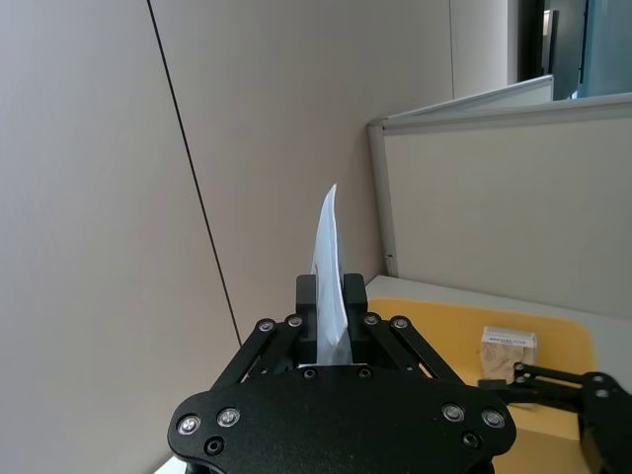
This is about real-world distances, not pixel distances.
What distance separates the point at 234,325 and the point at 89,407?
0.217 meters

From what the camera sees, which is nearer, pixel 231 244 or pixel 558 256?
pixel 231 244

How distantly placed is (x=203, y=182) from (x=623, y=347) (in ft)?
2.092

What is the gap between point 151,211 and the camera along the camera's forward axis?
45.5cm

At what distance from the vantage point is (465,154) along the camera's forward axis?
0.662 metres

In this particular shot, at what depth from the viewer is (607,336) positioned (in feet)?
1.922

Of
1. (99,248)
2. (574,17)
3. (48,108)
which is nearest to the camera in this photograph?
(48,108)

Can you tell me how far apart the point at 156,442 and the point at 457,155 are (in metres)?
0.638

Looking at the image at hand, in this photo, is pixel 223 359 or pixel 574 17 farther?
pixel 574 17

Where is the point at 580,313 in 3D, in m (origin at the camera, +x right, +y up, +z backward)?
(0.446, -0.127, -0.647)

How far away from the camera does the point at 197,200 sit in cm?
50.2

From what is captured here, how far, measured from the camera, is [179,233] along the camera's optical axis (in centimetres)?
48.9

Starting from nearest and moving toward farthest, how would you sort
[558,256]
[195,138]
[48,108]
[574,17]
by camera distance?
[48,108] → [195,138] → [558,256] → [574,17]

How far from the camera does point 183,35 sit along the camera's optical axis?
445 millimetres

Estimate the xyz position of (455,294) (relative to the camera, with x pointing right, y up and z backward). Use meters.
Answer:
(0.280, -0.113, -0.774)

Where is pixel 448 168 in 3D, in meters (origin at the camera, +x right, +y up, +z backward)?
(0.239, 0.125, -0.694)

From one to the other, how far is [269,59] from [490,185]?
414 millimetres

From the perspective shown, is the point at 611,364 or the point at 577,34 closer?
the point at 611,364

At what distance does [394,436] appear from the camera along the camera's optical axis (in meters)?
0.099

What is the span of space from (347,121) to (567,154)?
1.185 ft

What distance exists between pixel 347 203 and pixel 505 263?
31.3 centimetres

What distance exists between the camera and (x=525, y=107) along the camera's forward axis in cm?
56.9

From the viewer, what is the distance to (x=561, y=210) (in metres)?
0.605
